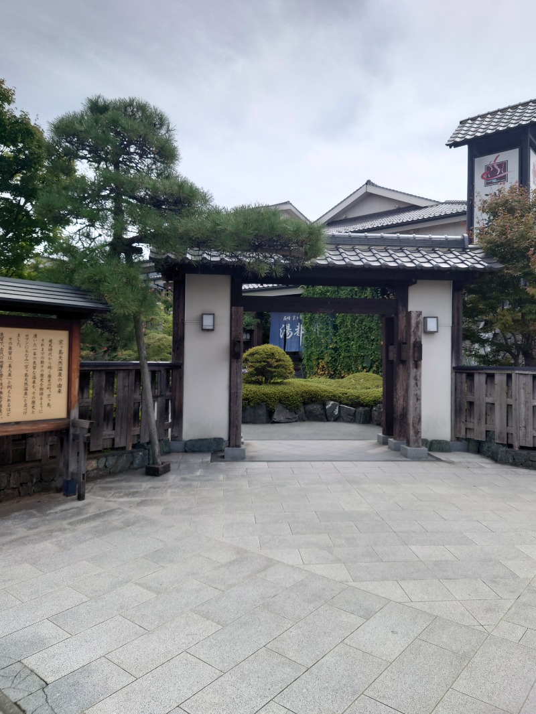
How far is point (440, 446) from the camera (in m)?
7.879
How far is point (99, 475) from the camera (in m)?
5.945
